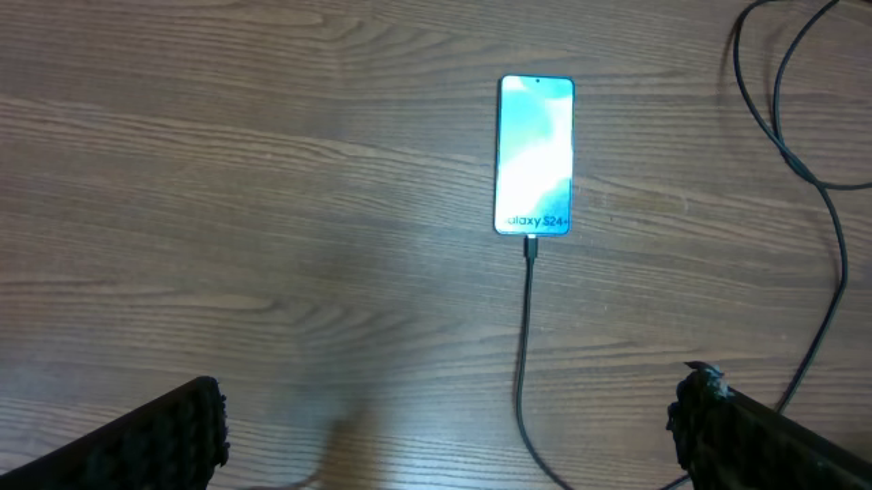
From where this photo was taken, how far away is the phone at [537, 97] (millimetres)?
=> Approximately 437 mm.
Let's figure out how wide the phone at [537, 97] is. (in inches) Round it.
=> Approximately 3 in.
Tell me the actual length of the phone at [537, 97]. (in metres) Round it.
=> Approximately 0.16 m.
